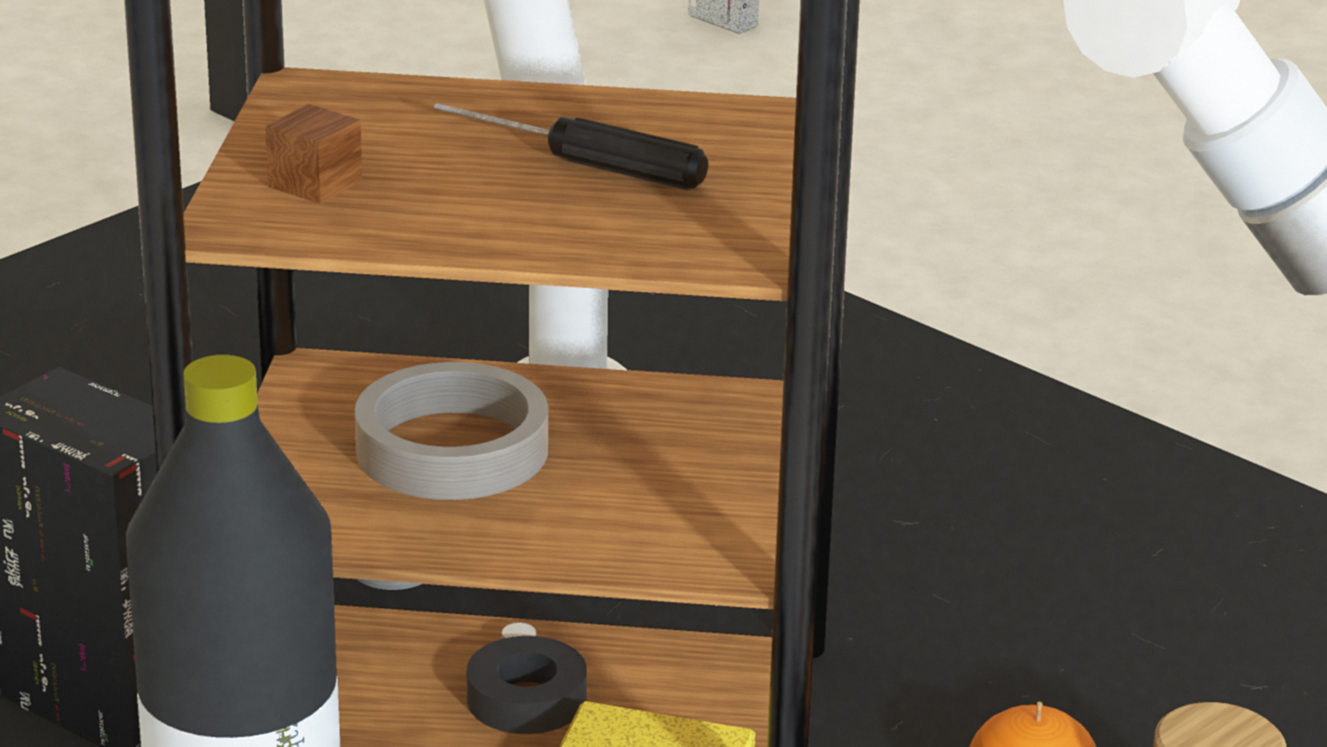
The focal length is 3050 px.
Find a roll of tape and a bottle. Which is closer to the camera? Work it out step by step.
Roll of tape: pixel (526, 701), depth ≈ 157.1 cm
Bottle: pixel (231, 582), depth ≈ 127.6 cm
Comparison: 127.6 < 157.1
Closer: bottle
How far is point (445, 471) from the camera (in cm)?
146.6
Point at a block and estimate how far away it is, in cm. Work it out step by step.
Pixel: (314, 153)
Endpoints: (266, 155), (361, 152)
Apparent size = sqrt((361 - 266)^2 + (155 - 152)^2) = 95 px
Actual size ≈ 4.3 cm
Distance = focal length * actual size / apparent size = 3050 * 4.3 / 95 = 138.1 cm
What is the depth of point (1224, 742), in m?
1.427
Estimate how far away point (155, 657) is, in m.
1.307
